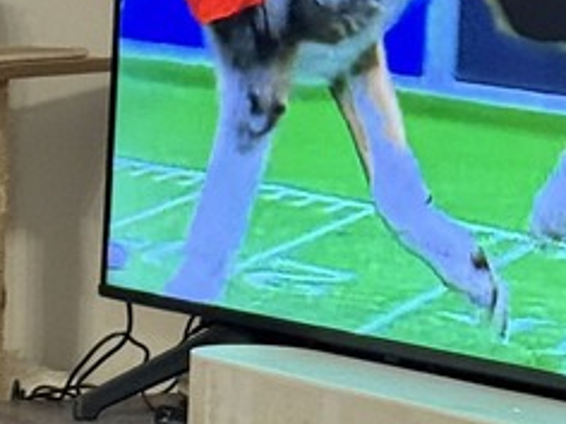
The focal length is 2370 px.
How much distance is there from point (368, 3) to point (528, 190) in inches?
10.0

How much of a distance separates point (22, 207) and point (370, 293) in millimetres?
984

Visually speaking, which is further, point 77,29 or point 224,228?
point 77,29

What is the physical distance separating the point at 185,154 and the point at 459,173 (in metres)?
0.35

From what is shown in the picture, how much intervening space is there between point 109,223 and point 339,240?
0.32 metres

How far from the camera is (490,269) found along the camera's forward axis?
6.98 ft

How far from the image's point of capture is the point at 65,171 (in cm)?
305

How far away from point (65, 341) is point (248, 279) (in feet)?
2.58

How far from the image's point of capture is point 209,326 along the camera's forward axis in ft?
8.06

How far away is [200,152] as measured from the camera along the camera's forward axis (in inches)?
93.4

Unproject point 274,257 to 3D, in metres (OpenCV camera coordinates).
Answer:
(-0.01, 0.04, 2.31)

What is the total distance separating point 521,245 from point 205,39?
43cm

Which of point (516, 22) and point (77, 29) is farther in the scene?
point (77, 29)

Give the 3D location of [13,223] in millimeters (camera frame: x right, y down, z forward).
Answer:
(-357, 17, 3132)

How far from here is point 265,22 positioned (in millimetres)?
2305

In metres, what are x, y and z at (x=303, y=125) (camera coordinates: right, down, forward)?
(0.02, -0.08, 2.28)

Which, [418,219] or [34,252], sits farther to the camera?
[34,252]

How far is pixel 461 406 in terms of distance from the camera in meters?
2.06

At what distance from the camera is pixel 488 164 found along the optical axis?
83.4 inches

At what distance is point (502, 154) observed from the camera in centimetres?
211

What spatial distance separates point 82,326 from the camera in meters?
3.04
